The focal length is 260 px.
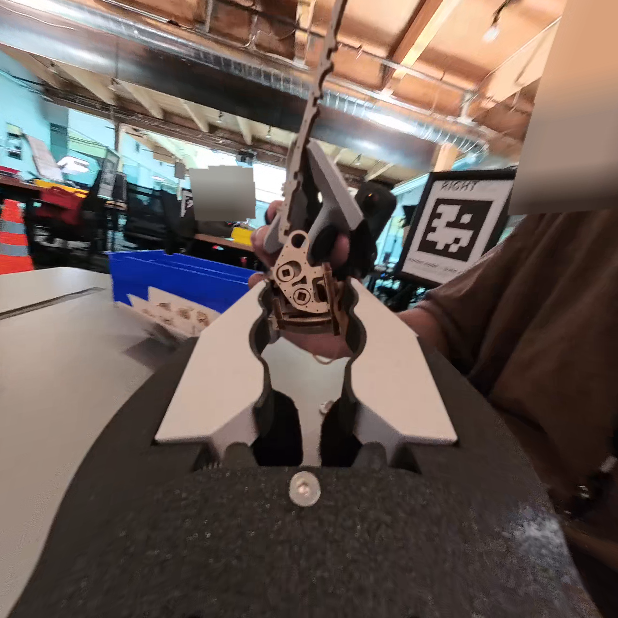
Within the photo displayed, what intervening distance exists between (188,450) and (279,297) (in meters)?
0.092

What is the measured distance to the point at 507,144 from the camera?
398.3 centimetres

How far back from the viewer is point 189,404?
0.070 metres

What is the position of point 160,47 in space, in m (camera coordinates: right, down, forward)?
(-1.772, -3.124, 3.093)

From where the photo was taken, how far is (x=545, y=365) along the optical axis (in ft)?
0.989

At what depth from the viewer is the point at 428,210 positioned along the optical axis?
0.740m

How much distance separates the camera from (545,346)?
0.303 m

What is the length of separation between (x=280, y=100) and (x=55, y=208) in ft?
10.243

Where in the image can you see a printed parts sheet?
(174, 311)

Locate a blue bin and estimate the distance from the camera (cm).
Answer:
(174, 277), 51.5 cm

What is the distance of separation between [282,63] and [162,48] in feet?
4.757

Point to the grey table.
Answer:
(60,351)

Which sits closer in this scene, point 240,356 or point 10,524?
point 240,356

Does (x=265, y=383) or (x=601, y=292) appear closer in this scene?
(x=265, y=383)

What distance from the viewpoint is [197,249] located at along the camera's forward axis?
6.400 feet

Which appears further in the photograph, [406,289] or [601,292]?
[406,289]

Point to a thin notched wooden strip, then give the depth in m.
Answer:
(315,93), 0.115 m

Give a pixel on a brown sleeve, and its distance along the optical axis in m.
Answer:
[535, 317], 0.321 m

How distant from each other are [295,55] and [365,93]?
990 mm

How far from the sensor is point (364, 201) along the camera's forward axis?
0.272 meters

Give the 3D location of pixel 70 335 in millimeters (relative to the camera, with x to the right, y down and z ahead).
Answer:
(-348, 39, 379)

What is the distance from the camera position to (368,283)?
3.790 meters
